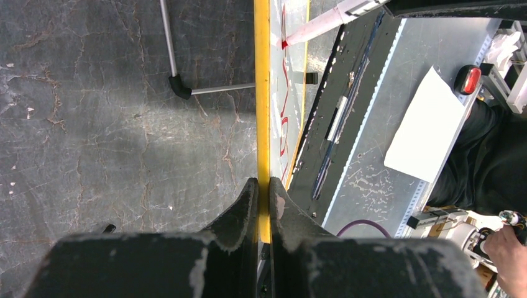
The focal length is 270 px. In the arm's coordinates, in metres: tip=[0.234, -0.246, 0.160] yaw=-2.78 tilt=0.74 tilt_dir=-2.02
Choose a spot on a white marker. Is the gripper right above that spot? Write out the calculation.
White marker: at (328, 24)
Where the gripper would land: (180, 120)
Error right in the picture: about 0.034 m
Error up in the picture: about 0.081 m
Picture right, in the arm's axes = (cos(yaw), sin(yaw)) = (cos(-2.78), sin(-2.78)) = (-0.935, -0.354)
Picture up, in the arm's axes = (-sin(yaw), cos(yaw)) = (0.354, -0.935)
Move = error right * picture right + error up * picture up = 0.034 * (-0.935, -0.354) + 0.081 * (0.354, -0.935) = (-0.003, -0.088) m
Goal = tip + move = (0.234, -0.246) + (-0.003, -0.088) = (0.231, -0.334) m
Distance to move = sqrt((-0.003)^2 + (-0.088)^2) = 0.088 m
Lined up (within 0.02 m)? 0.088 >= 0.02, so no
